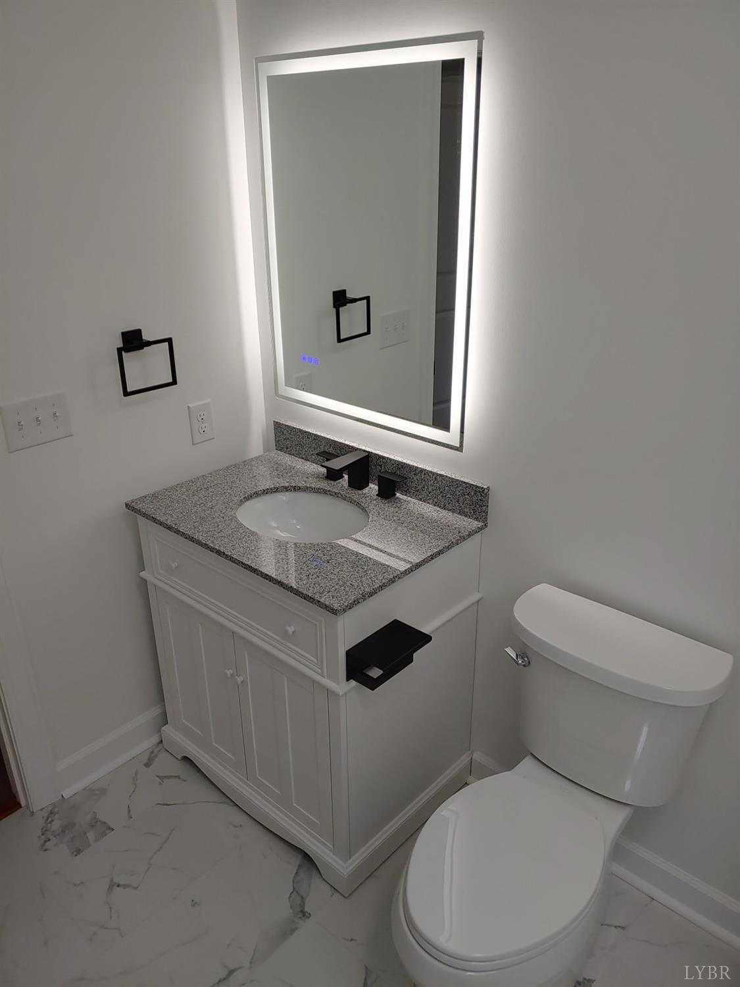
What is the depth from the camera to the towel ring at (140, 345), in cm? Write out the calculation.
Edges: (139, 328), (139, 395)
Physical size across the line of sight: about 17.8 cm
Size in the image = 395 - 328 = 67 px
Focal length: about 710 px
Distance from the camera = focal length * physical size / size in the image = 710 * 17.8 / 67 = 188.6 cm
